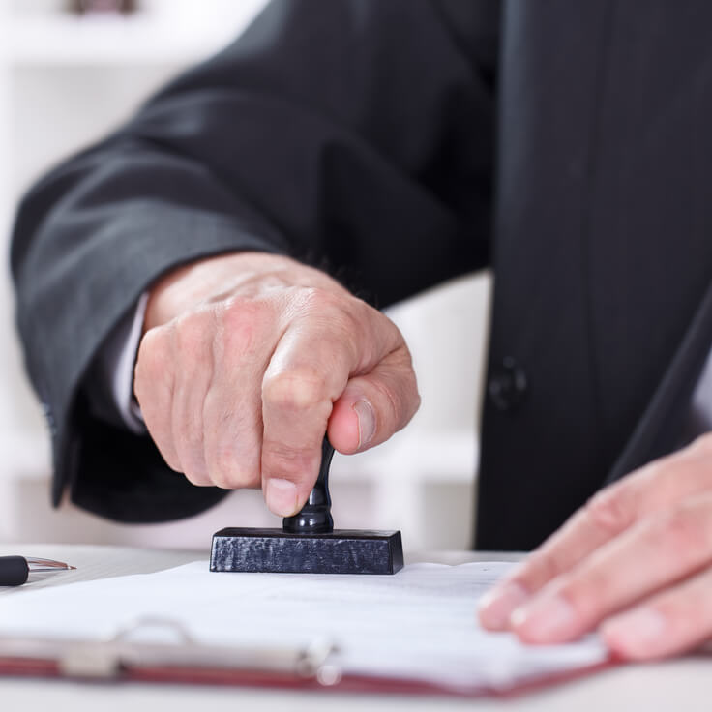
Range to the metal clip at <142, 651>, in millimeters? Roughly 448 millimeters from the viewpoint.
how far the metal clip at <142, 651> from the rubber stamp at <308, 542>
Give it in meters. It comes to 0.175 meters.
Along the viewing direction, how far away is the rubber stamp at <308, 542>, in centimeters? Approximately 61.8 centimeters.
